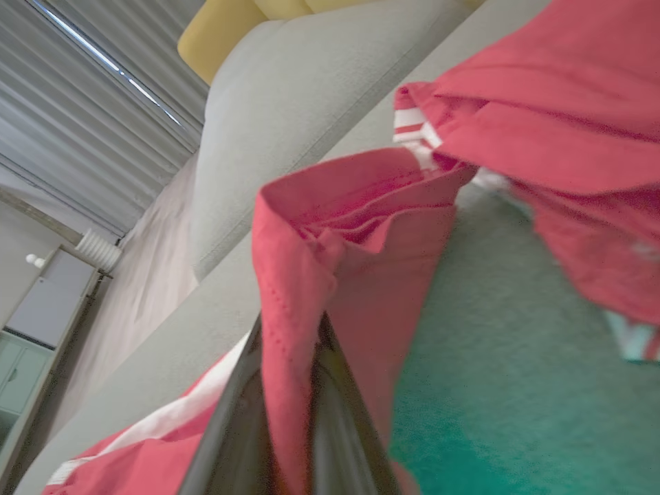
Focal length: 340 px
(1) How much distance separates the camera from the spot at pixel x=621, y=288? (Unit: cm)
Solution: It's roughly 9.3 cm from the lens.
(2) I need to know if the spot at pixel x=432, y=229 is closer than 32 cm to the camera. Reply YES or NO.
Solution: YES
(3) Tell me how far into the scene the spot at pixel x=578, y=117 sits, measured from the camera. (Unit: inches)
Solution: That's 4.3 in.
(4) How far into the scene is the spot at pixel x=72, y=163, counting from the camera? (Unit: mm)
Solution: 3149 mm from the camera.
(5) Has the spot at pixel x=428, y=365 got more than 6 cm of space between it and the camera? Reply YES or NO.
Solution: YES
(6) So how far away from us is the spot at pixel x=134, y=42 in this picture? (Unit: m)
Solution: Somewhere near 2.850 m.
